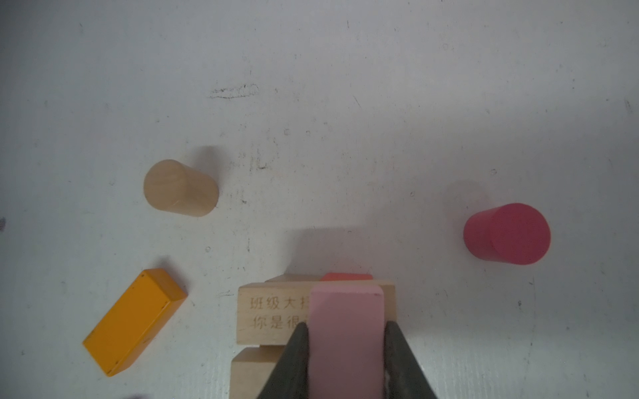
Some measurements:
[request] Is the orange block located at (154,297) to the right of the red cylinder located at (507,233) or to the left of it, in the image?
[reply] left
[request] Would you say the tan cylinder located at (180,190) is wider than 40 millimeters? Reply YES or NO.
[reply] NO
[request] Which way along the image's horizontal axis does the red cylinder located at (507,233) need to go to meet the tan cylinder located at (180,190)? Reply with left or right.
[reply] left
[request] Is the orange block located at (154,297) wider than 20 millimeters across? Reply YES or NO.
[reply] YES
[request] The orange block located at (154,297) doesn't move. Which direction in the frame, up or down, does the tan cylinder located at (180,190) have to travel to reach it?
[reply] down
